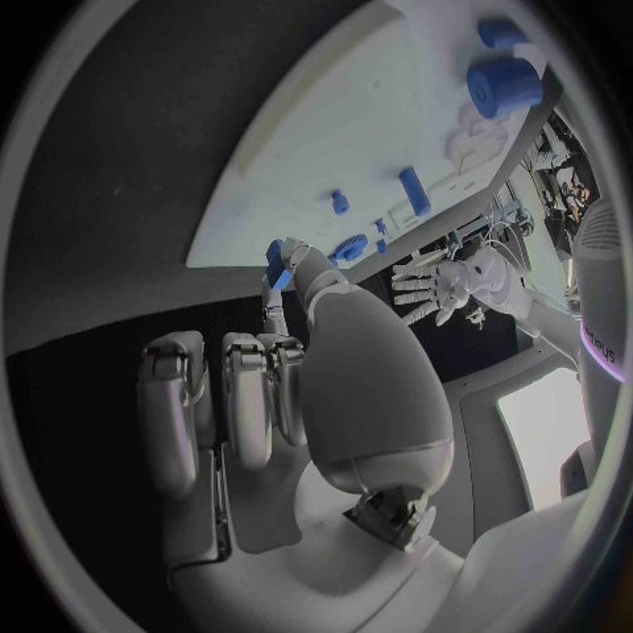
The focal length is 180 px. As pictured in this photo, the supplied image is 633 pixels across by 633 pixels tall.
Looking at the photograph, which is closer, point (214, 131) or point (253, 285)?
point (214, 131)

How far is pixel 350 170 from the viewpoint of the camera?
112mm

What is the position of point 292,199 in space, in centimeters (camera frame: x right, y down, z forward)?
(-1.4, -6.8, 11.8)

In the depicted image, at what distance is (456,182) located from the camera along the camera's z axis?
0.18m

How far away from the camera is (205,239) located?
0.433ft

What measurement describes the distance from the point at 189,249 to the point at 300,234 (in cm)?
12.1

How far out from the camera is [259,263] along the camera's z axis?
22.1 centimetres

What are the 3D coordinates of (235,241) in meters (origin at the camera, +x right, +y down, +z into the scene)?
(-0.074, -0.057, 0.158)

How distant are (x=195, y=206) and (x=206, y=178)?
0.02 m

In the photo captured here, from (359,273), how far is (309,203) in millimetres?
513

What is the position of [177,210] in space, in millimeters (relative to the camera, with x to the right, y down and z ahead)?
(-97, -61, 97)

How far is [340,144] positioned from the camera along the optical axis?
0.09 meters

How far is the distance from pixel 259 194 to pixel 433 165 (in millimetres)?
193

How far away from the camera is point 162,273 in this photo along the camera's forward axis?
143 mm

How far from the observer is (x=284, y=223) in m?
0.17

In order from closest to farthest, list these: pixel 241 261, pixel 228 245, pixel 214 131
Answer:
pixel 214 131 < pixel 228 245 < pixel 241 261

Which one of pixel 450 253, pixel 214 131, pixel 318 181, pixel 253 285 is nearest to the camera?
pixel 214 131

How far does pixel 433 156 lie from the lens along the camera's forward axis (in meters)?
0.13

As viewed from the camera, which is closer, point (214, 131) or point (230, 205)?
point (214, 131)

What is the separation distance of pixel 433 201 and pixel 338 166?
22.2 cm

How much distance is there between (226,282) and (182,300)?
0.223 feet

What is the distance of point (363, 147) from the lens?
94mm

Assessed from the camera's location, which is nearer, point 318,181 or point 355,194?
point 318,181
